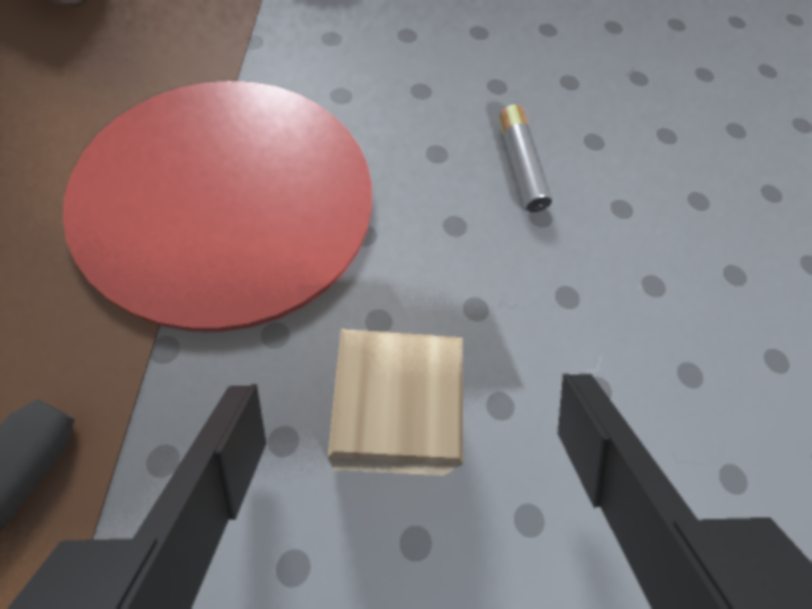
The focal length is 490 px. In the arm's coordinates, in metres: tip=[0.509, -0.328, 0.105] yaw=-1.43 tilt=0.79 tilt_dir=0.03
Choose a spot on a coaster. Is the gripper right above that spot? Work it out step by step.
Coaster: pixel (218, 206)
Going straight down, the gripper lands at: (404, 422)
Gap right in the image ~ -0.062 m
Gap up in the image ~ 0.073 m
Image right, in the arm's axes = (cos(yaw), sin(yaw)) = (cos(-1.43), sin(-1.43)) = (0.140, -0.990)
Image up, in the arm's axes = (-sin(yaw), cos(yaw)) = (0.990, 0.140)
Move = gap right * image right + gap up * image up = -0.062 * (0.140, -0.990) + 0.073 * (0.990, 0.140) = (0.064, 0.072) m
Target = tip + move = (0.509, -0.328) + (0.064, 0.072) = (0.573, -0.256) m
Distance to move = sqrt(0.064**2 + 0.072**2) = 0.096 m
Lined up (within 0.02 m)? 0.096 >= 0.02, so no
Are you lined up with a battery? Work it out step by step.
Battery: pixel (525, 159)
Going straight down, the gripper lands at: (404, 422)
Gap right in the image ~ 0.048 m
Gap up in the image ~ 0.094 m
Image right, in the arm's axes = (cos(yaw), sin(yaw)) = (cos(-1.43), sin(-1.43)) = (0.140, -0.990)
Image up, in the arm's axes = (-sin(yaw), cos(yaw)) = (0.990, 0.140)
Move = gap right * image right + gap up * image up = 0.048 * (0.140, -0.990) + 0.094 * (0.990, 0.140) = (0.100, -0.034) m
Target = tip + move = (0.509, -0.328) + (0.100, -0.034) = (0.609, -0.362) m
Distance to move = sqrt(0.100**2 + (-0.034)**2) = 0.106 m
Lined up (within 0.02 m)? 0.106 >= 0.02, so no
